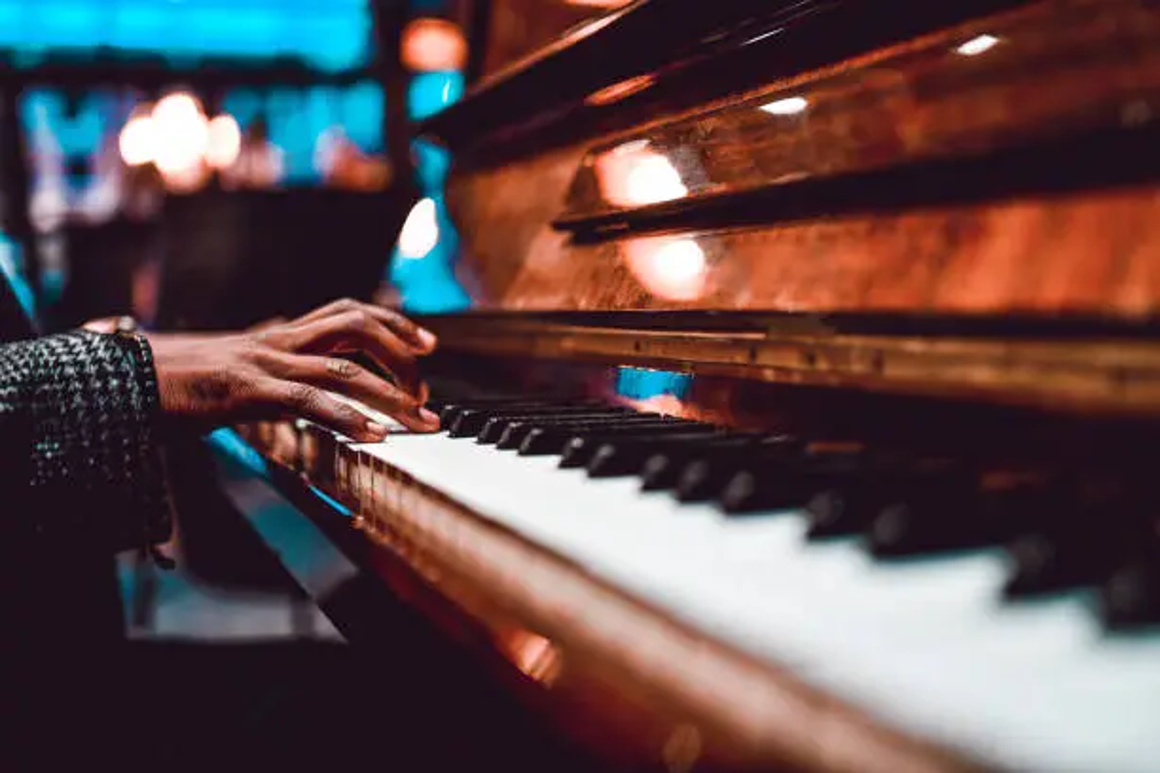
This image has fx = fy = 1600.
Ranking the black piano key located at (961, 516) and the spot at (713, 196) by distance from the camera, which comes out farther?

the spot at (713, 196)

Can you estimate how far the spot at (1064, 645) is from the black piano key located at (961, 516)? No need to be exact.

about 7cm

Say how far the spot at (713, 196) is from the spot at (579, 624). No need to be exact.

about 31cm

